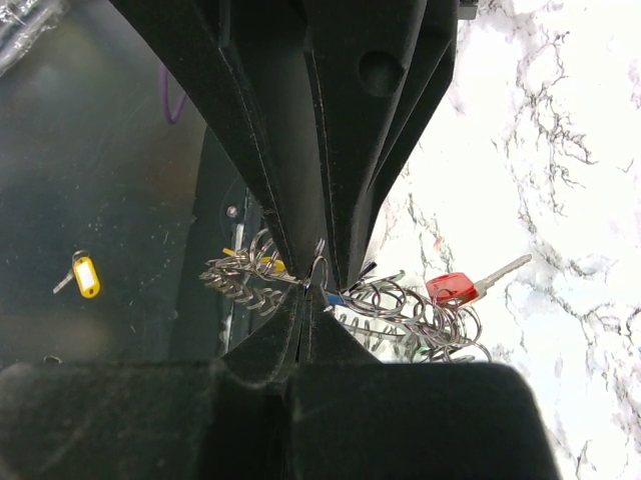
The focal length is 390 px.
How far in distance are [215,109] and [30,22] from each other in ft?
2.19

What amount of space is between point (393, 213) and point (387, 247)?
3.4cm

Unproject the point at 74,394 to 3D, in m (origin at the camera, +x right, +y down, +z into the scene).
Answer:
(-0.021, 0.013, 0.033)

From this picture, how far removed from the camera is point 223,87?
8.3 centimetres

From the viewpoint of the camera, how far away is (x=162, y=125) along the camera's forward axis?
0.47 meters

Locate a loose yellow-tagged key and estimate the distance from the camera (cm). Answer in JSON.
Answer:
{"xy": [86, 277], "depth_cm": 42.7}

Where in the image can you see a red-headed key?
[451, 288]

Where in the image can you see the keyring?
(317, 258)

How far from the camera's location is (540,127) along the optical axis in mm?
367

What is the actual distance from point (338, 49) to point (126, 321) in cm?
40.9

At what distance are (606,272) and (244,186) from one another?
0.34m

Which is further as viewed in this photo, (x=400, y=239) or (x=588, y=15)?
(x=588, y=15)

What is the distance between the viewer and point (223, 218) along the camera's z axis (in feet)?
1.35

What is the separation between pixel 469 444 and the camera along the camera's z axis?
0.03 m

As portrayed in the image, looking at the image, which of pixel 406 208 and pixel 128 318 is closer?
pixel 406 208

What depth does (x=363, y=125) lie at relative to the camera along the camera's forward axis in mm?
81

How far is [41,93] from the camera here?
0.54 m

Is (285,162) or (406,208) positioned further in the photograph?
(406,208)

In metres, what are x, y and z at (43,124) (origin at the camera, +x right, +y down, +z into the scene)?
(-0.375, -0.158, 0.521)

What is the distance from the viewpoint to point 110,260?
43.0 cm
